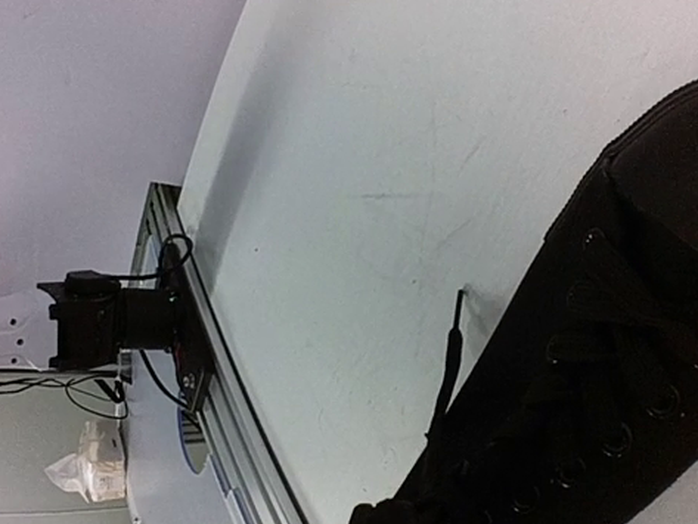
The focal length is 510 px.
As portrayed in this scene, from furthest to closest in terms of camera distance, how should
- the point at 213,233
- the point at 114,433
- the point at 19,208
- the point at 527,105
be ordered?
the point at 114,433
the point at 19,208
the point at 213,233
the point at 527,105

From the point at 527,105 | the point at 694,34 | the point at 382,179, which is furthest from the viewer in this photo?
the point at 382,179

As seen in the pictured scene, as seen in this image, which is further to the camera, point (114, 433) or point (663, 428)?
point (114, 433)

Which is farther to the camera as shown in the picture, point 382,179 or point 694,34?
point 382,179

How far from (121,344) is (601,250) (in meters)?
0.45

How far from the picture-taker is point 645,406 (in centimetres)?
10.8

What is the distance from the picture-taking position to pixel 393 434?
0.835ft

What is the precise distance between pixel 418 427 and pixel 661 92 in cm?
18.5

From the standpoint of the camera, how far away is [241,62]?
18.84 inches

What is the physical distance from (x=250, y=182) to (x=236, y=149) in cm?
5.6

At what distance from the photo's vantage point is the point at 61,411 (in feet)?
4.20

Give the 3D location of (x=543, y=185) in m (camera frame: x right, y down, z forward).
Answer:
(0.078, -0.031, 0.192)

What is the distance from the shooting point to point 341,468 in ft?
0.95

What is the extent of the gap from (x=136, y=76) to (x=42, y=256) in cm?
27.6

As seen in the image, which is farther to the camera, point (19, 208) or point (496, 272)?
point (19, 208)

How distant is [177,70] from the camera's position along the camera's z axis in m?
0.53

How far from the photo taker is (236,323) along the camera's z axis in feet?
1.41

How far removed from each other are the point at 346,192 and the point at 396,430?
0.464 ft

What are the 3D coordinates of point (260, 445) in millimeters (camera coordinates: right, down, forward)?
(-69, 140, 370)

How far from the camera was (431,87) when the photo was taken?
0.820ft

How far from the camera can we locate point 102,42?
18.61 inches

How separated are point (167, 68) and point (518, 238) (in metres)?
0.47

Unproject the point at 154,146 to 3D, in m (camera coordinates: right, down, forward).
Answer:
(-0.237, -0.138, 0.577)
